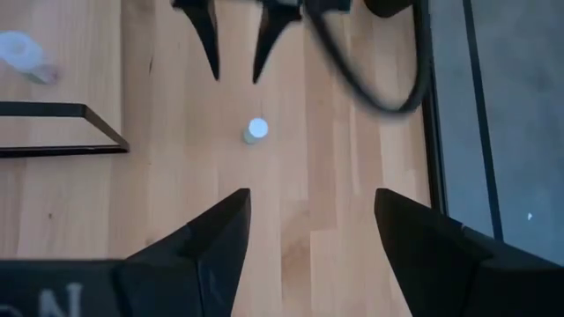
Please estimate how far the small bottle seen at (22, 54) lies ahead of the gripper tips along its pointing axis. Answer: 19.9 centimeters
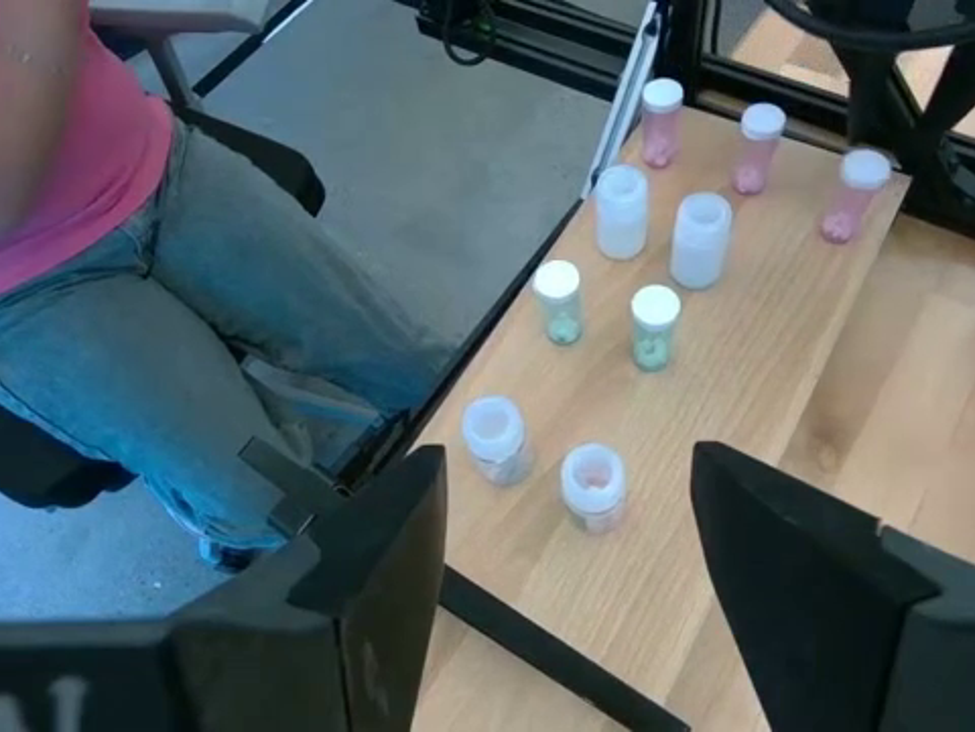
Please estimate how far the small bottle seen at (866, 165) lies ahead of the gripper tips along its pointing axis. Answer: 31.3 centimeters
